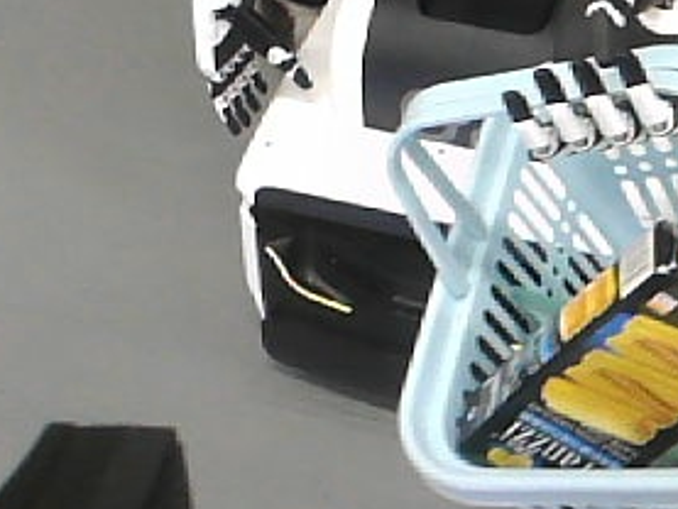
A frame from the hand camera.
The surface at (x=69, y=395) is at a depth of 142.9 cm.
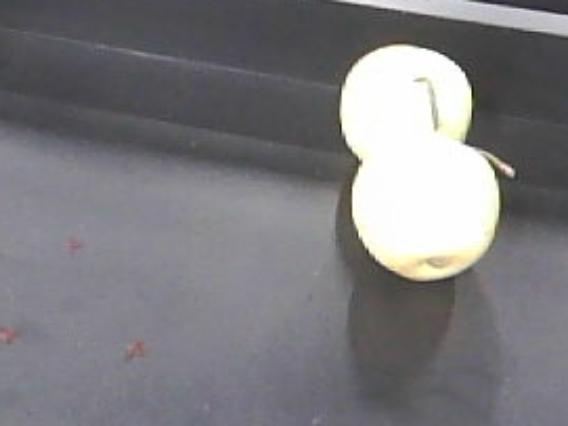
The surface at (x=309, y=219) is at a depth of 66.0 cm.
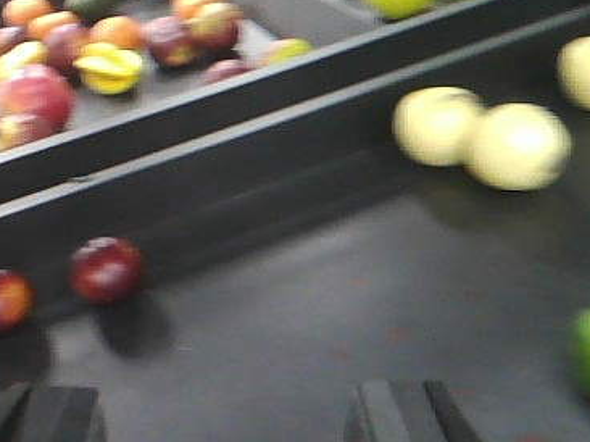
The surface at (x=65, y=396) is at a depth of 11.9 cm.
